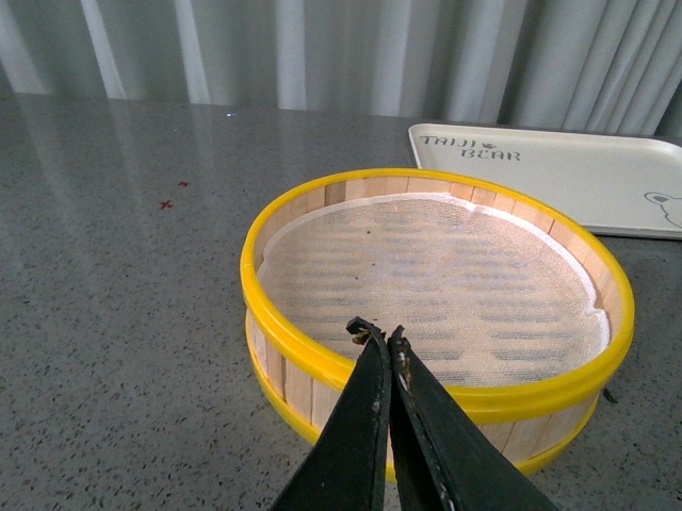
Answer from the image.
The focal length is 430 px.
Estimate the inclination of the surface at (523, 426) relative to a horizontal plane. approximately 86°
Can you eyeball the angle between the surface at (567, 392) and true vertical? approximately 28°
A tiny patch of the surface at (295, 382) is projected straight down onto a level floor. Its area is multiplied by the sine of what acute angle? approximately 3°
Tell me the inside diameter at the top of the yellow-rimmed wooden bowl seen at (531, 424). approximately 21.3 centimetres
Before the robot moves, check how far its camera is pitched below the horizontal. approximately 34°
